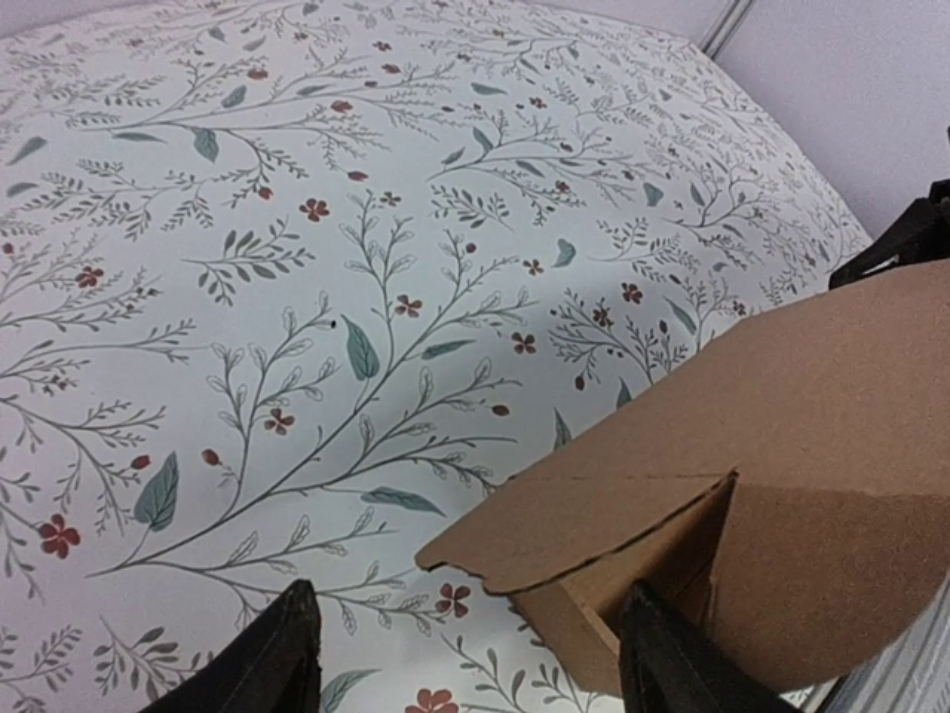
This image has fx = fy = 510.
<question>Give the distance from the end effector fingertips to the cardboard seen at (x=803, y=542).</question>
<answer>2.5 inches</answer>
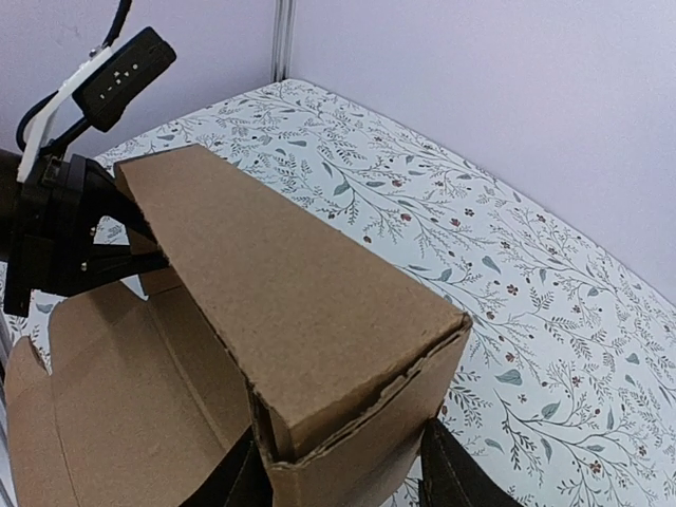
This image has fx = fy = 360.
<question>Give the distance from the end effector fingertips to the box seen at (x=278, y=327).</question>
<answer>1.6 inches</answer>
